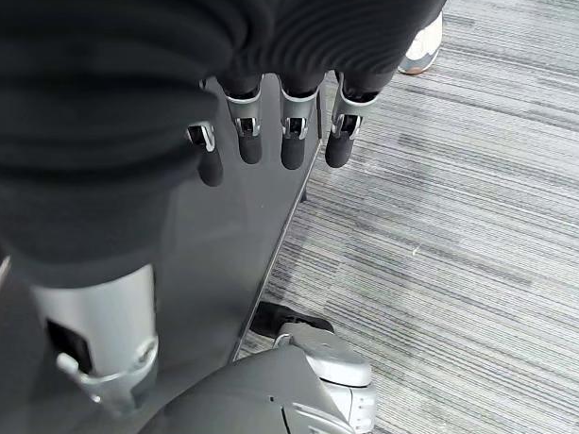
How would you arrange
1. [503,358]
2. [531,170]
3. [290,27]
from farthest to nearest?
1. [531,170]
2. [503,358]
3. [290,27]

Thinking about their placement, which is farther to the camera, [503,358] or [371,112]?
[371,112]

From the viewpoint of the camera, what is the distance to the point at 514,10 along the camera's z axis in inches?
27.71

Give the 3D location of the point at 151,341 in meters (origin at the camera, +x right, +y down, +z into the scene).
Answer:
(-0.042, 0.038, 0.087)

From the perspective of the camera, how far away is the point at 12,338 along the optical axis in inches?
4.42

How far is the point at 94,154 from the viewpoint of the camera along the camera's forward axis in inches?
2.05

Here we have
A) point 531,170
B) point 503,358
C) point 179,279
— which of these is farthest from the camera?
point 531,170

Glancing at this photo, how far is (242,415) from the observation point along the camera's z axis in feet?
0.419

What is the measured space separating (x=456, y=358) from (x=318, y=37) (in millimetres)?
637

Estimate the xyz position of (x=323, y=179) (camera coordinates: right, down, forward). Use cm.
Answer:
(7.4, -8.3, 66.9)

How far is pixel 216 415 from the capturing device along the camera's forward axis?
12.4 centimetres

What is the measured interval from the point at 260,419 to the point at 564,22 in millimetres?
968

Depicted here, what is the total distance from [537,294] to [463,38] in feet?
1.840

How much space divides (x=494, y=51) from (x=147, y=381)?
87.2 cm

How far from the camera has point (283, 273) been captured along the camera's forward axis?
63.2 cm

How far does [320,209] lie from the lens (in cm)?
65.4

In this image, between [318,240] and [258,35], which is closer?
[258,35]

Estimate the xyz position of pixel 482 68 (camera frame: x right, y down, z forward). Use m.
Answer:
(0.412, -0.318, 0.681)

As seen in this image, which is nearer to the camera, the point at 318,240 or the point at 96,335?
the point at 96,335

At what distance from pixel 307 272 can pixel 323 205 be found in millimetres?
150

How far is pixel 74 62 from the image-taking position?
0.044 m

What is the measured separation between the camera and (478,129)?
2.129ft

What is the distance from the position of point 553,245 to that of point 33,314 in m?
0.749
